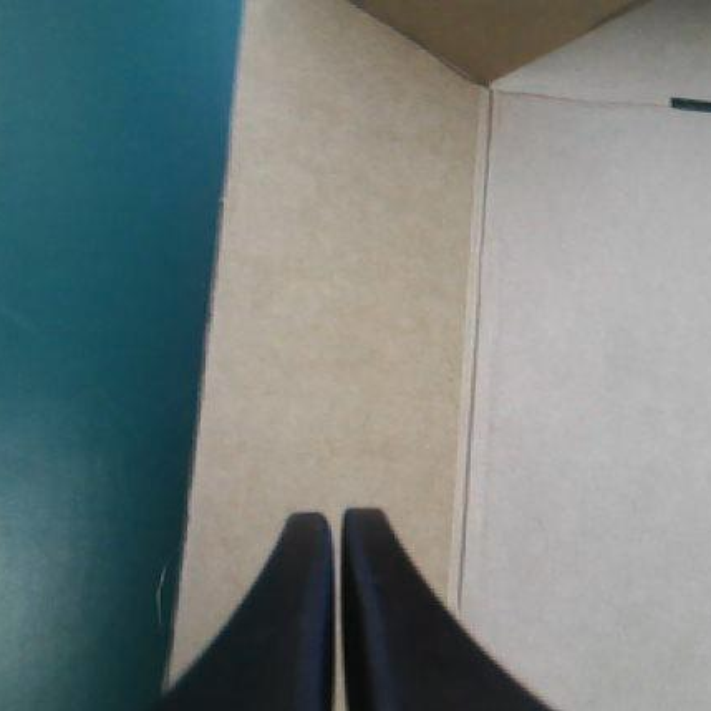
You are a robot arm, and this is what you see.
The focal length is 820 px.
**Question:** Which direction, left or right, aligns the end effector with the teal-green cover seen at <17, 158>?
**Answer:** Left

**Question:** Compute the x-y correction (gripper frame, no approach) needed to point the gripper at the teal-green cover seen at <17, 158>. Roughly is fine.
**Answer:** Left: 10 cm; up: 4 cm

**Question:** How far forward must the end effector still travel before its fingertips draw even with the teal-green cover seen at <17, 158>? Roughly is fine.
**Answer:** 17 cm

